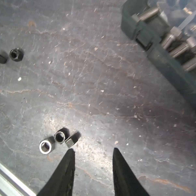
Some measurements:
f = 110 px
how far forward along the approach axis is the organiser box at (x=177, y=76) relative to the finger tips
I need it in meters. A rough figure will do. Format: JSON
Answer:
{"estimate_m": 0.09}
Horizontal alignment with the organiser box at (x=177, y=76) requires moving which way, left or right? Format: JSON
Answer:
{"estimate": "right"}
